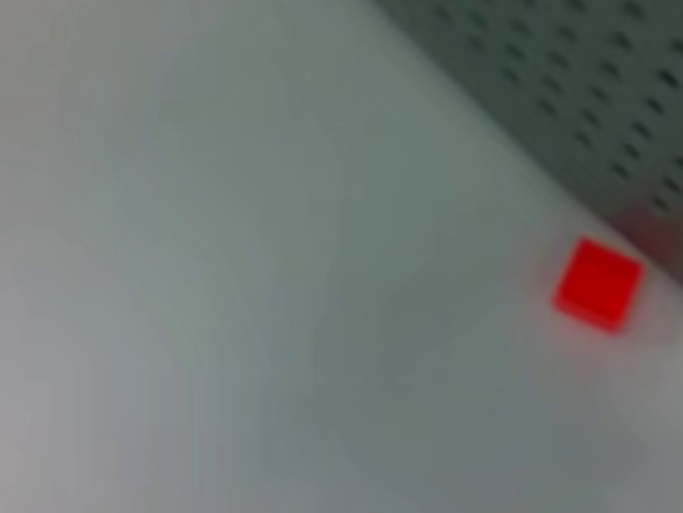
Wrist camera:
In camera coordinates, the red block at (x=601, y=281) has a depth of twenty-six centimetres.
